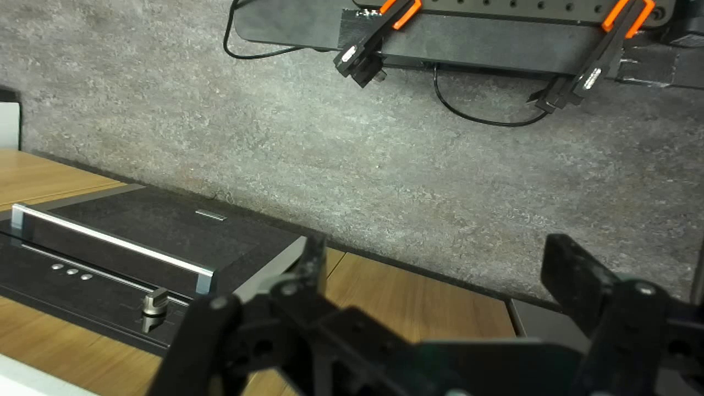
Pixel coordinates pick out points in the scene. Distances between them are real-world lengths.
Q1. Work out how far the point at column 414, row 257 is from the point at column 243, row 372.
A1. 116.6 cm

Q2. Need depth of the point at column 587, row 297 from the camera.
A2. 12.9 cm

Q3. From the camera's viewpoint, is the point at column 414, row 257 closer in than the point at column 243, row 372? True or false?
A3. False

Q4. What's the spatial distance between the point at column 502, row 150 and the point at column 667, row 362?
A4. 109.9 cm

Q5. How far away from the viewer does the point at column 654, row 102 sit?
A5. 103.9 cm

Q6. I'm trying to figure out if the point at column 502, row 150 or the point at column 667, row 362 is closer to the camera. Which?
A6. The point at column 667, row 362

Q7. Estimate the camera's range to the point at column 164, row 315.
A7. 65.0 cm

